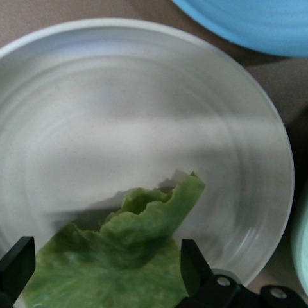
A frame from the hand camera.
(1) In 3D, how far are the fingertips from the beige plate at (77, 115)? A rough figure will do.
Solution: 9 cm
